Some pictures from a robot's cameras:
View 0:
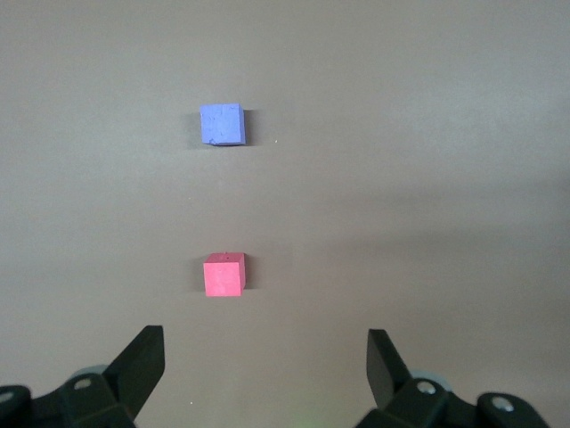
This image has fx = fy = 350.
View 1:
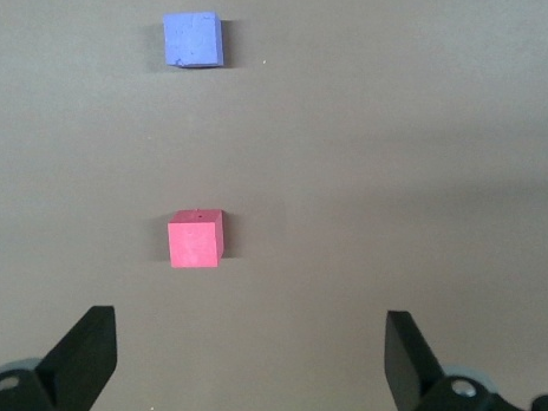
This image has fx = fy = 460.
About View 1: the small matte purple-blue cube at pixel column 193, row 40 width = 0.067 meters.
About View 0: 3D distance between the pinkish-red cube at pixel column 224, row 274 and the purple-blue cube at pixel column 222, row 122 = 0.244 meters.
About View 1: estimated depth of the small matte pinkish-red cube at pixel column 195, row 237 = 0.575 meters.
